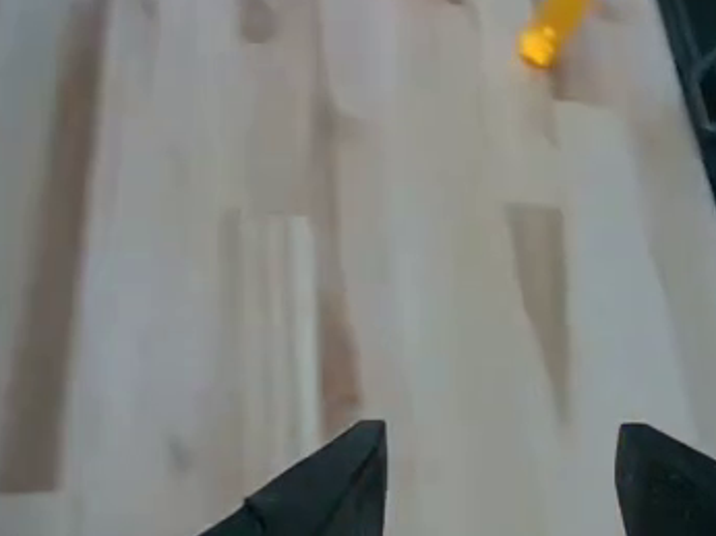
Q1. Does the TCP fall short of the orange medicine bottle after 20 cm along its heading? Yes or no?
A1. yes

Q2. What lateral offset do the fingertips have to make up to be aligned with the orange medicine bottle? Roughly is fine.
A2. 5 cm to the right

Q3. wrist cam says up or down from the gripper's centerline for the orange medicine bottle?
A3. up

